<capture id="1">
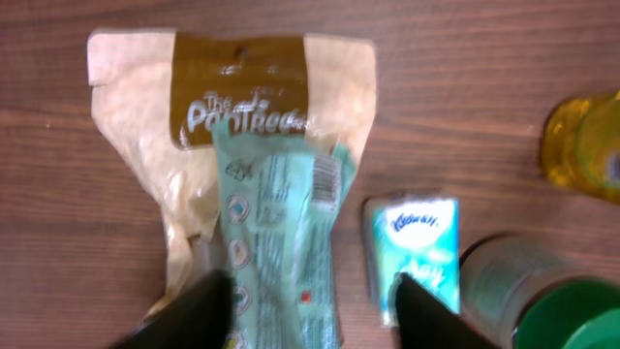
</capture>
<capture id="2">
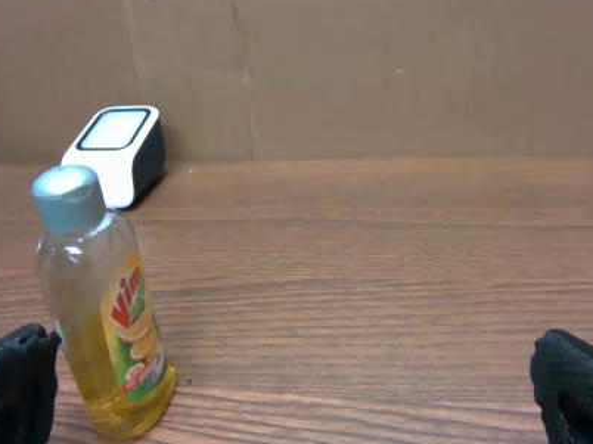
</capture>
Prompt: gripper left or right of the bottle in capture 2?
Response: Right.

